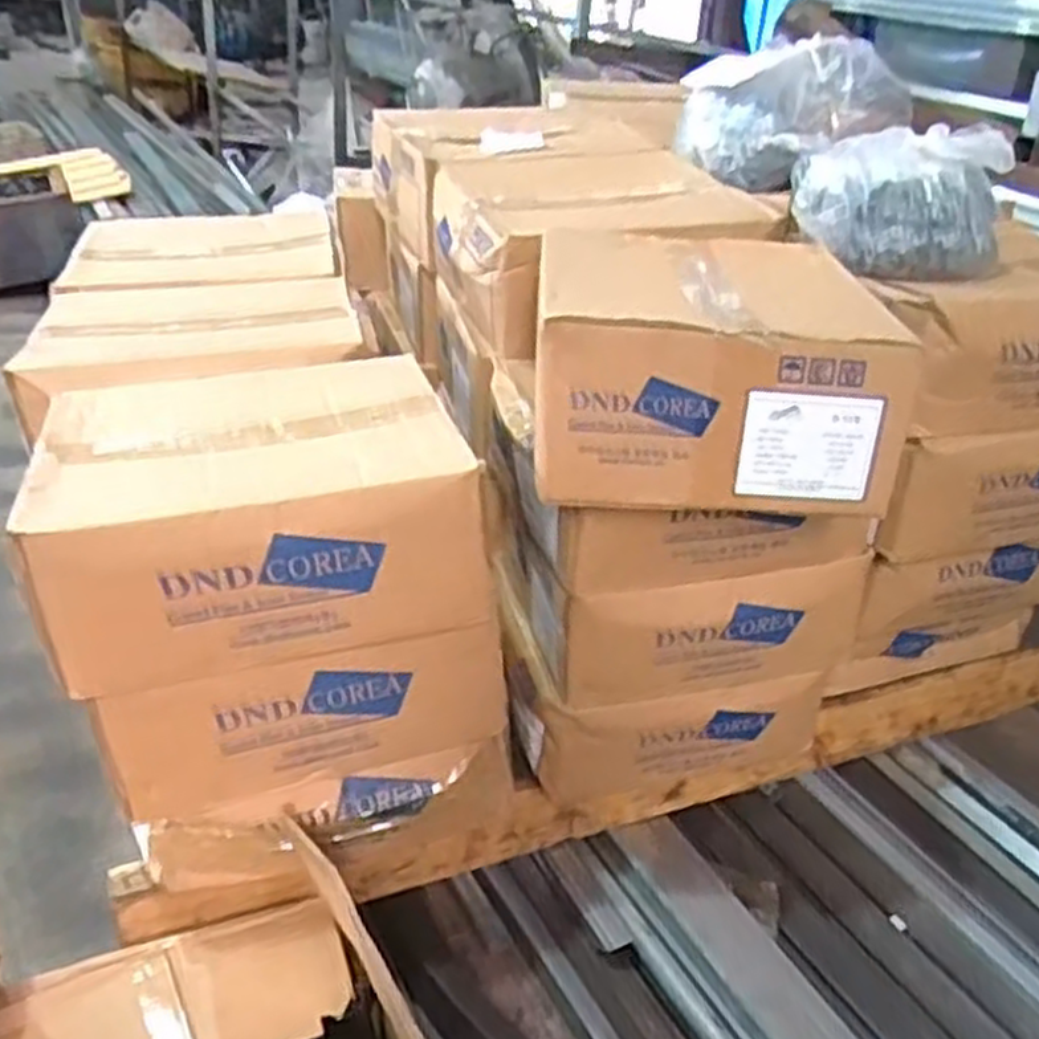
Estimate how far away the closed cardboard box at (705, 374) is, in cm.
84.8
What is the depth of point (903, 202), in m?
0.921
